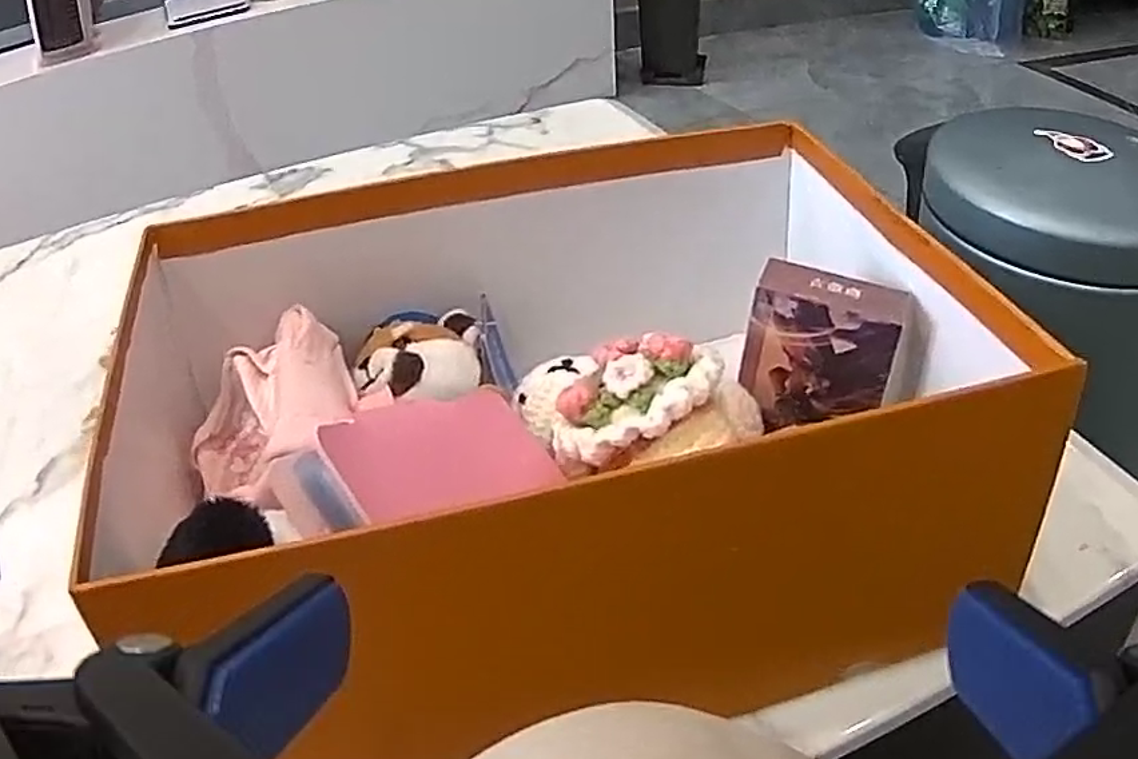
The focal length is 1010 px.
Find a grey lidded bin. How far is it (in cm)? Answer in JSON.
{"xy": [1074, 242], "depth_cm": 61.4}
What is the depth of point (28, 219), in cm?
140.0
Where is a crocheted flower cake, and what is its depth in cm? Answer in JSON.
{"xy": [640, 389], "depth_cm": 32.7}
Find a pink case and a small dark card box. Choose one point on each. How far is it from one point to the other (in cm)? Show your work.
Pink case: pixel (440, 463), depth ≈ 30.9 cm
Small dark card box: pixel (827, 342), depth ≈ 35.3 cm
Offset across the image ≈ 13.4 cm
Depth offset = 35.3 − 30.9 = 4.4 cm
Total distance = √(offset across the image² + depth offset²) = √(13.4² + 4.4²) = 14.1 cm
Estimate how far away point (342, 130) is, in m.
1.627
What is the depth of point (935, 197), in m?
0.691
